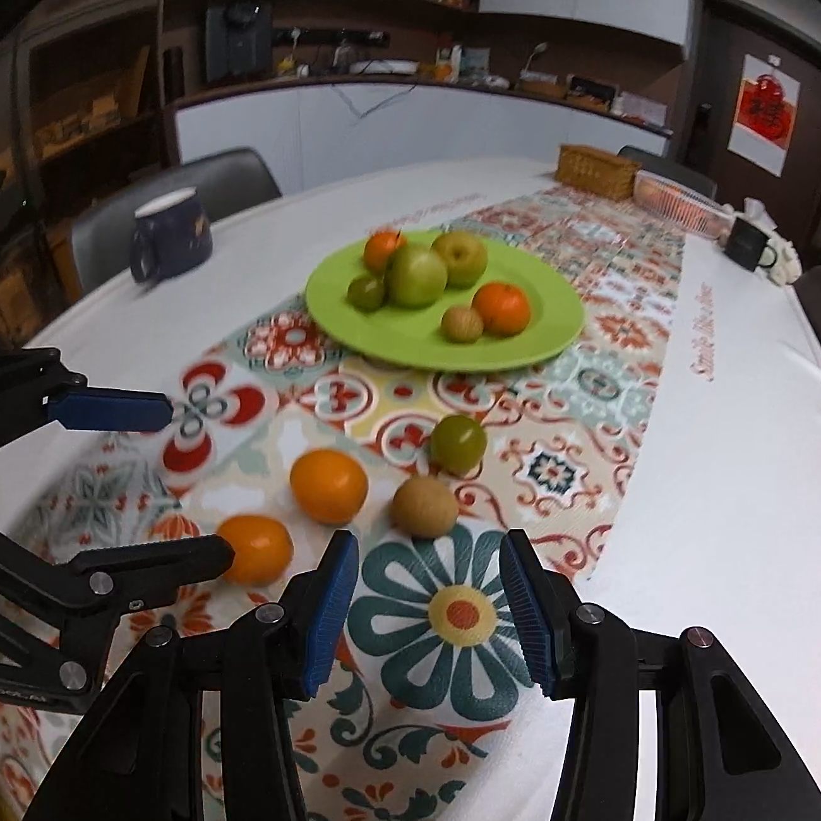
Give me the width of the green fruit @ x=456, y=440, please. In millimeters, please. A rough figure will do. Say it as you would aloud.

Twenty-seven millimetres

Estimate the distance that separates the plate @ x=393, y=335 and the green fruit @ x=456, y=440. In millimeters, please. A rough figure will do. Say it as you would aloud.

One hundred four millimetres

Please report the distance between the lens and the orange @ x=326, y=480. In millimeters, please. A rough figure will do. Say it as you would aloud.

One hundred sixty millimetres

